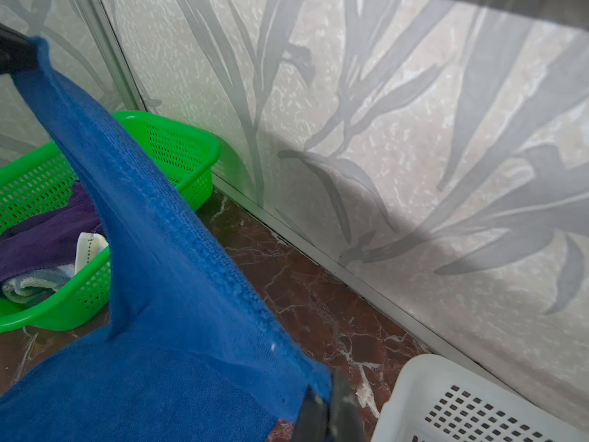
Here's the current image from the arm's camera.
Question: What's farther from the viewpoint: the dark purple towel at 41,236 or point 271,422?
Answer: The dark purple towel at 41,236.

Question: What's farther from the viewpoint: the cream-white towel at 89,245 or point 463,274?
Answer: The cream-white towel at 89,245.

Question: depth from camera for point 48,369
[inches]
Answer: Roughly 15.0 in.

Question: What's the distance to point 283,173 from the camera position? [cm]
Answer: About 46.5 cm from the camera.

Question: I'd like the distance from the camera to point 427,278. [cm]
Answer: Looks like 35.6 cm.

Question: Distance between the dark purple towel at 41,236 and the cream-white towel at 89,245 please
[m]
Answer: About 0.059 m apart.

